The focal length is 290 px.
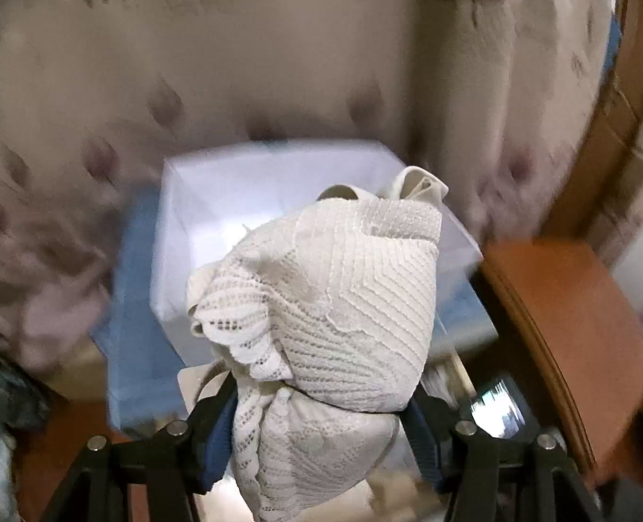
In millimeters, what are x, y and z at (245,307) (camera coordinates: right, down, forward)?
(-24, 15, 89)

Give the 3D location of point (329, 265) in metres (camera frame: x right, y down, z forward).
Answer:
(0.003, 0.002, 0.091)

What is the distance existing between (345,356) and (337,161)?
35.8cm

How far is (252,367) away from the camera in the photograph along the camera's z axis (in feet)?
0.291

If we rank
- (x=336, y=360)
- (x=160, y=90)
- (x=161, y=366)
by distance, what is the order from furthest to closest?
(x=160, y=90)
(x=161, y=366)
(x=336, y=360)

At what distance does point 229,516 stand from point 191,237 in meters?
0.385

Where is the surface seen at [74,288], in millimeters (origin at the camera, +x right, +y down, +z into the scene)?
(-528, 44, 457)

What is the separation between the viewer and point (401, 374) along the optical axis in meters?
0.093

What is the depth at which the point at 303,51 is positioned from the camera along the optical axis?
0.318 metres

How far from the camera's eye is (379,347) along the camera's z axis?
0.091 m

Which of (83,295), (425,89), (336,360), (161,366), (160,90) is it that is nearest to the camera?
(336,360)

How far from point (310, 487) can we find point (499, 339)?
418mm

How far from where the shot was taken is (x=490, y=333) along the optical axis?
13.79 inches

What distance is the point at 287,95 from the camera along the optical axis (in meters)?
0.371

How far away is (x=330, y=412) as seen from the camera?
0.087 metres

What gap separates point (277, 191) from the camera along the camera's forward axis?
409mm

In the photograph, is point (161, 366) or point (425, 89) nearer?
point (161, 366)

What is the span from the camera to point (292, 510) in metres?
0.085

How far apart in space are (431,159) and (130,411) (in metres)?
0.572

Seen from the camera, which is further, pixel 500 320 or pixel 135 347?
pixel 500 320

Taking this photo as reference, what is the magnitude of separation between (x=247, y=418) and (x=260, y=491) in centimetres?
3.1

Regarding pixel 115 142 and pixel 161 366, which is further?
pixel 115 142

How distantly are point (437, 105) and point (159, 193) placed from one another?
1.591 feet
